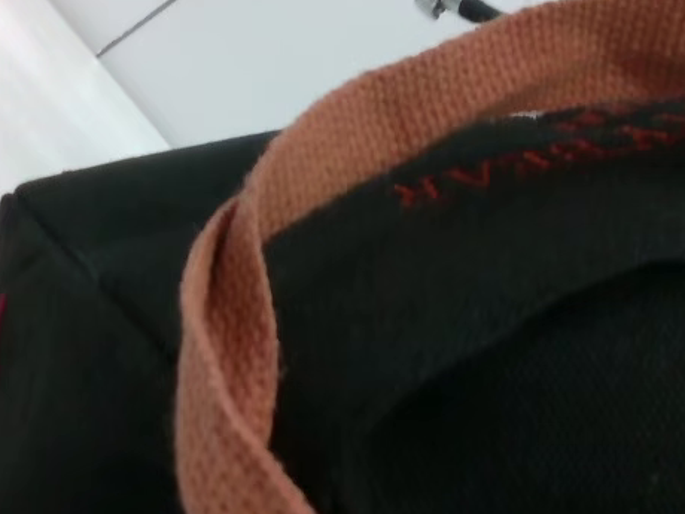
the surface at column 185, row 94–the surface at column 306, row 67 distance:
10.0 cm
the surface at column 270, row 78–the surface at column 234, row 61 distance:
3.1 cm
the surface at column 128, row 85–the surface at column 365, row 45 distance:
19.3 cm
distance from camera to the surface at column 365, row 45:
72.6 cm
the surface at column 128, row 85 distance from viewpoint:
72.1 cm
sensor-to-surface at column 185, row 94 distance:
72.9 cm
